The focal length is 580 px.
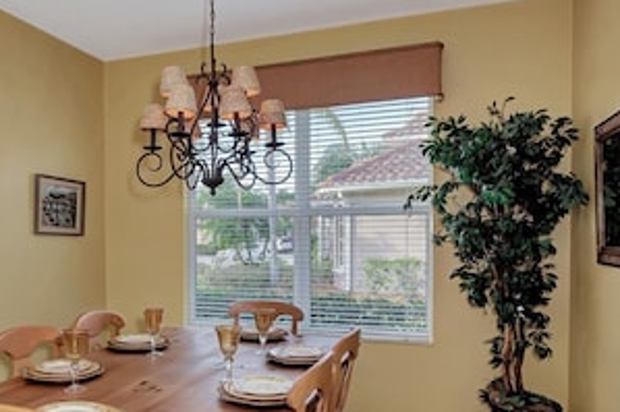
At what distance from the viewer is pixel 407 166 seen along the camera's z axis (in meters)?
3.99

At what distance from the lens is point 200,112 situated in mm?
2538

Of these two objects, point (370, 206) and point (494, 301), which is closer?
point (494, 301)

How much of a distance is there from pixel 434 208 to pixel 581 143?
2.79ft

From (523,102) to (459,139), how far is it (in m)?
0.69

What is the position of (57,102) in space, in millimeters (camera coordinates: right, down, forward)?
(-1847, -750, 3971)

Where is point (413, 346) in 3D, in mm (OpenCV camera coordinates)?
(653, 940, 3916)

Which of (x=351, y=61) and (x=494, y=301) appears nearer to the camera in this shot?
(x=494, y=301)

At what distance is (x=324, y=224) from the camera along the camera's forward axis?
416cm

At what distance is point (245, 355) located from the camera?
8.52 feet

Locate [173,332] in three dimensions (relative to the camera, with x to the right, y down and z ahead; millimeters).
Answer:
(-767, 701, 3070)

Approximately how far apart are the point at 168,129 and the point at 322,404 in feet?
4.55

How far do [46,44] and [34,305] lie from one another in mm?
1842

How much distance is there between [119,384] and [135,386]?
7 cm

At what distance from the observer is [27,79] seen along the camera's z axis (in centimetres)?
370

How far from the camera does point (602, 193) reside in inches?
117

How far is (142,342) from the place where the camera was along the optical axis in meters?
2.66

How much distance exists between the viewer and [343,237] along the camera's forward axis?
13.5 feet

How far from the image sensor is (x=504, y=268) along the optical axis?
11.0ft

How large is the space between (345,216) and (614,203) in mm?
1720
